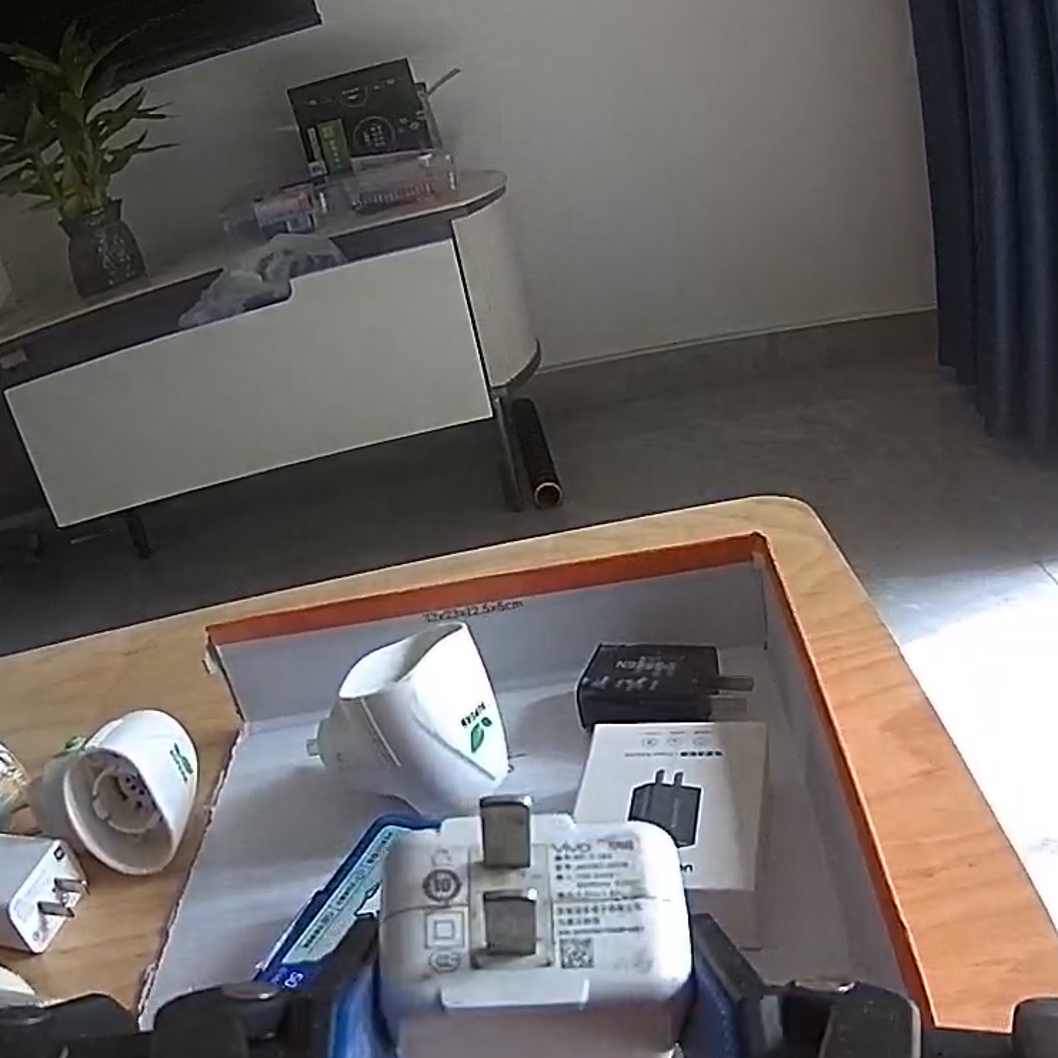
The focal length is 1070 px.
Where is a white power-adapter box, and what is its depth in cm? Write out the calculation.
Position in the image: (531, 951)
Opposite edges: (380, 946), (691, 946)
Span in pixels = 691 − 380 = 311 px
Real span ≈ 3.4 cm
Depth = focal length × real span / span in pixels = 1070 × 3.4 / 311 = 11.7 cm
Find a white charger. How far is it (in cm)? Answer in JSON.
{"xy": [7, 887], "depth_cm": 34.2}
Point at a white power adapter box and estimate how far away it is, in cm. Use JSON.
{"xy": [690, 778], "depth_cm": 31.6}
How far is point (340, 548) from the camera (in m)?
1.458
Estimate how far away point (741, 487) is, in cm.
137.7
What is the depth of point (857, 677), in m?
0.385
